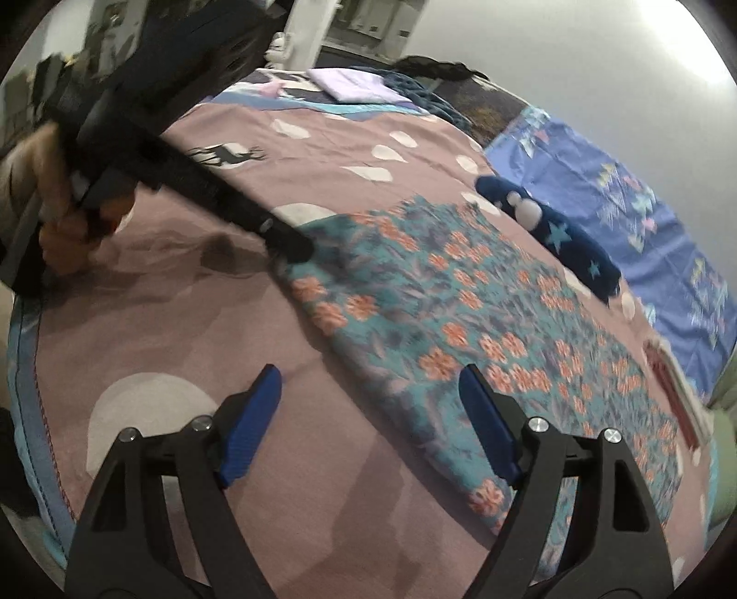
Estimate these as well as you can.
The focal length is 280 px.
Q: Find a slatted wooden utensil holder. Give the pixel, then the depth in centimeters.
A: no slatted wooden utensil holder in this image
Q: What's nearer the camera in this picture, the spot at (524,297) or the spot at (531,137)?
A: spot at (524,297)
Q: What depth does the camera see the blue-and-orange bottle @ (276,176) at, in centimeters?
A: no blue-and-orange bottle in view
